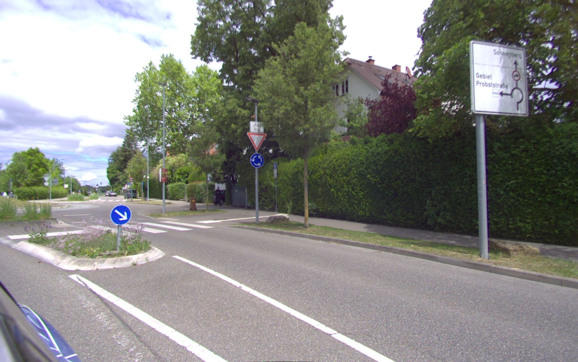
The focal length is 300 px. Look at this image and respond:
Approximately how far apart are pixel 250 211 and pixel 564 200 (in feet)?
56.3

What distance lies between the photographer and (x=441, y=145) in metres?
10.7

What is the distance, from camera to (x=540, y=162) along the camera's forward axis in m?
8.32

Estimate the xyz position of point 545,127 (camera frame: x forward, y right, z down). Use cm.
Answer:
(851, 738, -143)

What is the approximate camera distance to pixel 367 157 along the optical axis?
521 inches

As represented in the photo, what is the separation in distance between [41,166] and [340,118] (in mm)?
64137

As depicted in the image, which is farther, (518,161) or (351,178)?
(351,178)

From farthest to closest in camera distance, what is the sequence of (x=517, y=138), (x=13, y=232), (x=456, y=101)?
(x=13, y=232)
(x=517, y=138)
(x=456, y=101)

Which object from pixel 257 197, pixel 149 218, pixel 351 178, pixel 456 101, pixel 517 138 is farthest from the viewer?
pixel 257 197

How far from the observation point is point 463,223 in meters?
9.91

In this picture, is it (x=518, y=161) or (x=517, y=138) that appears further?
(x=517, y=138)

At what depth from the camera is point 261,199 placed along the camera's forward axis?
2168 centimetres

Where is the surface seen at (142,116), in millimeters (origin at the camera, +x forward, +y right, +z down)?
(47191, -22277, -9675)

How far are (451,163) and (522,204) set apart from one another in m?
2.34

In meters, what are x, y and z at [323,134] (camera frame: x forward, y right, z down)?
(11.16, 1.45, -1.63)

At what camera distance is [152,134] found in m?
49.9

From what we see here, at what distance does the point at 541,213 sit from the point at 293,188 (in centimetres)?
1176

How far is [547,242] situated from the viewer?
8.26 meters

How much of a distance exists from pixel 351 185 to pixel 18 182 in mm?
53968

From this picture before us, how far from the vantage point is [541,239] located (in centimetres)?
838

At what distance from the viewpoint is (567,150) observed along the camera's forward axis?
25.7 feet

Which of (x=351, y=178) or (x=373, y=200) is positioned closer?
(x=373, y=200)

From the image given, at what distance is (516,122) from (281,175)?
1245 centimetres
